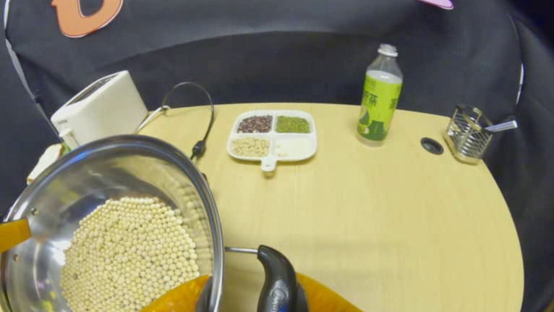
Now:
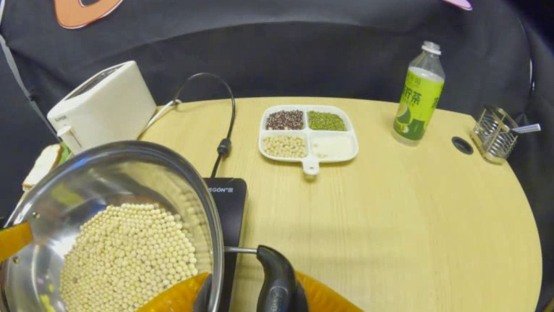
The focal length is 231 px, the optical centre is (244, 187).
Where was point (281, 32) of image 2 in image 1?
[260, 43]
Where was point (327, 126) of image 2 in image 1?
[292, 129]
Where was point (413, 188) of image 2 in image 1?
[367, 184]
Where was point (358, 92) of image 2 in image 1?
[334, 96]
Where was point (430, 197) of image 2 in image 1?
[385, 193]
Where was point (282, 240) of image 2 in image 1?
[237, 226]
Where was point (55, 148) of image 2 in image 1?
[57, 147]
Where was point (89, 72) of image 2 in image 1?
[89, 80]
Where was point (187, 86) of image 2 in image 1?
[172, 94]
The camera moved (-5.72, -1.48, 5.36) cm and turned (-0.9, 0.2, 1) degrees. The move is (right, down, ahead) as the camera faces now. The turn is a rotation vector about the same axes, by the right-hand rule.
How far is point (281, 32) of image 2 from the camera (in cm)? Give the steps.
In image 1: (260, 43)
Lens distortion: too large to triangulate
Estimated depth ≈ 43.1 cm
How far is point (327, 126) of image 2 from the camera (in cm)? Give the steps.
In image 1: (292, 129)
Lens distortion: too large to triangulate
Estimated depth ≈ 37.9 cm
